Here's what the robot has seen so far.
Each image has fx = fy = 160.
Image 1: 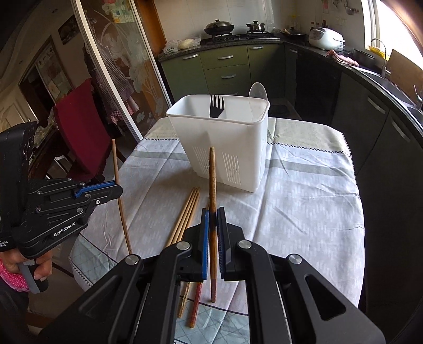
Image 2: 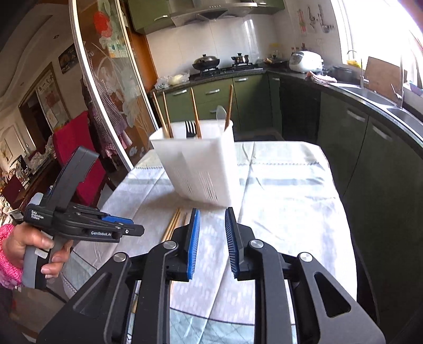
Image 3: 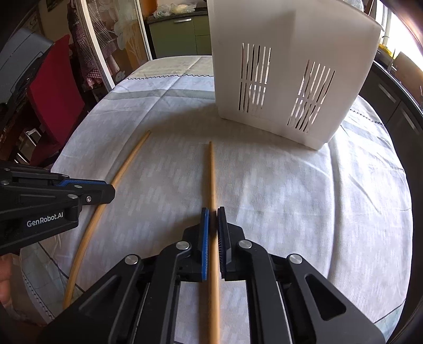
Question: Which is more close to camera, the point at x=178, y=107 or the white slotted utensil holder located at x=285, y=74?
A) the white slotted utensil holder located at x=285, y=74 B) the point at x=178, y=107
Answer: A) the white slotted utensil holder located at x=285, y=74

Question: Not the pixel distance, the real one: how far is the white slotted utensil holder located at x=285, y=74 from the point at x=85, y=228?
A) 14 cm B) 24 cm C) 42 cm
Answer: B) 24 cm

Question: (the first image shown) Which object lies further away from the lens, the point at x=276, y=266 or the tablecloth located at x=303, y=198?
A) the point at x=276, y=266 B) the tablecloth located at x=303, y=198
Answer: B) the tablecloth located at x=303, y=198

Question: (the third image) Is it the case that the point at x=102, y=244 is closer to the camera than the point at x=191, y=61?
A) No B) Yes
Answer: B) Yes

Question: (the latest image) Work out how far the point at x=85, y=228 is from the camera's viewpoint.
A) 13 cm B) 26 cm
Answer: A) 13 cm

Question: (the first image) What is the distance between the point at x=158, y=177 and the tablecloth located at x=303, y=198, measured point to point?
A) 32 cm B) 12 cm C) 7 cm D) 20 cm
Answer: A) 32 cm

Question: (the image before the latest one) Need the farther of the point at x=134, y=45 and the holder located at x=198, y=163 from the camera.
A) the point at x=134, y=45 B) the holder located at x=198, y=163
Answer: A) the point at x=134, y=45

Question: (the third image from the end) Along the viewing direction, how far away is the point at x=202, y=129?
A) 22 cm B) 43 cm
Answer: A) 22 cm

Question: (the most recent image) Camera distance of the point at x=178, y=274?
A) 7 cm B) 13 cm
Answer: A) 7 cm

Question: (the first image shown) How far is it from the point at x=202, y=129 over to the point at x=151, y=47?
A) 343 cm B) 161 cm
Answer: B) 161 cm

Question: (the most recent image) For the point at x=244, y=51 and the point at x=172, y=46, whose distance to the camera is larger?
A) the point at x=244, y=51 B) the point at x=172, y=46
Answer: B) the point at x=172, y=46

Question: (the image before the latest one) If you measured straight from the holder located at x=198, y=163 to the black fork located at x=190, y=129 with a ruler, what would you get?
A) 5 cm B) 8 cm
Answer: B) 8 cm

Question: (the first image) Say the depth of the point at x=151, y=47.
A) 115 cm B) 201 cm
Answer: A) 115 cm

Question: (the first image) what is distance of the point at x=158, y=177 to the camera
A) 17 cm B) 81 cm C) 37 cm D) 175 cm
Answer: C) 37 cm

